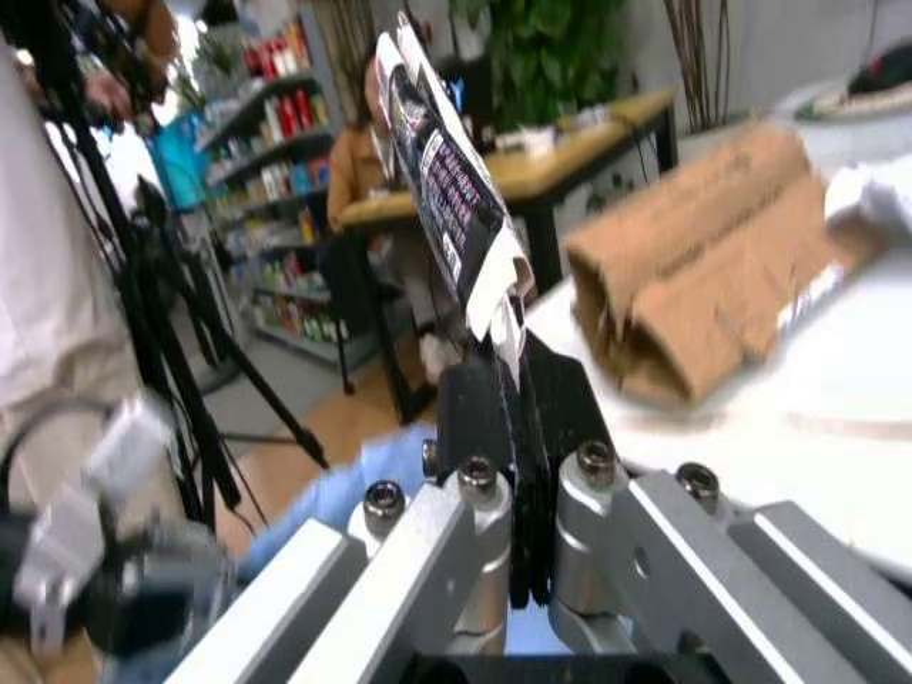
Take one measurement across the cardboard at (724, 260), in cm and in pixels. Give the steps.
Physical size ≈ 18.9 cm
Opposite edges: (590, 345), (822, 200)
Size in pixels = √((822 − 590)² + (345 − 200)²) = 274 px
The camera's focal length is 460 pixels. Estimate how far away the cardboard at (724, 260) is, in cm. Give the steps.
Depth = focal length × physical size ÷ size in pixels = 460 × 18.9 ÷ 274 = 31.7 cm
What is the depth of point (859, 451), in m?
0.211
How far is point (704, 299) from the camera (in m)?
0.280
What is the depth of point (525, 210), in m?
1.141
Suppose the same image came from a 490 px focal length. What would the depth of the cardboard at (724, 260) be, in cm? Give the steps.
Depth = focal length × physical size ÷ size in pixels = 490 × 18.9 ÷ 274 = 33.8 cm
